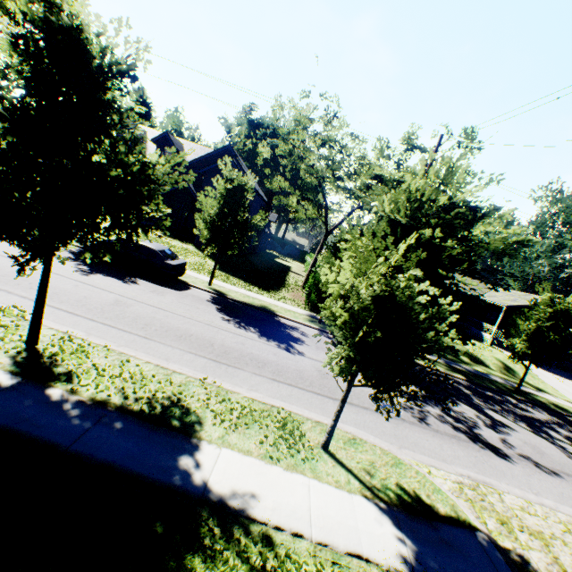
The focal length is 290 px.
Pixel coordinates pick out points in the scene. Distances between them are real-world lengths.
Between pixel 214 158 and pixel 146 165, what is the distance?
29952mm

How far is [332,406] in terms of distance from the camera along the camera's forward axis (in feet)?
28.1

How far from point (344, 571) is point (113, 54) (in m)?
9.27

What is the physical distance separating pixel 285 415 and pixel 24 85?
26.9 feet

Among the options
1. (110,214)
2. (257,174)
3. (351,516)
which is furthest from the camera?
(257,174)

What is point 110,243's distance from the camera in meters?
6.33

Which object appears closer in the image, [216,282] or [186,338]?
[186,338]

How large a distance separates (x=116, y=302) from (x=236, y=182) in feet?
27.4

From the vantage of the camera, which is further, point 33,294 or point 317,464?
point 33,294

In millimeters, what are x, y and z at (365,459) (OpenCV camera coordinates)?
(1820, 3956, 6508)

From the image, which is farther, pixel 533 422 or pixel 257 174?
pixel 257 174

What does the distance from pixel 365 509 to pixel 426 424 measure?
17.4 ft

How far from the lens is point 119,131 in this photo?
6547mm

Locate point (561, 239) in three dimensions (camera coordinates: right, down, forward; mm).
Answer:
(61821, -10320, 64125)

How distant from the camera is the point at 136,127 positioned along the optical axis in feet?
22.1

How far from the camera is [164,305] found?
12031 mm

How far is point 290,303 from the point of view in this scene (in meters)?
20.6

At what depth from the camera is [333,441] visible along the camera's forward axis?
675 centimetres

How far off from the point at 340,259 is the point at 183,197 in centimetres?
2298

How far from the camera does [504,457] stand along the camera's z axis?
895cm

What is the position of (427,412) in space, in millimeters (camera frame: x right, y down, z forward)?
(5104, 4557, 10305)

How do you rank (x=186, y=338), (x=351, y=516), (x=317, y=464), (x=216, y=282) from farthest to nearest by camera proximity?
(x=216, y=282)
(x=186, y=338)
(x=317, y=464)
(x=351, y=516)

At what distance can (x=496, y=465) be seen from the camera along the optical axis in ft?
27.3
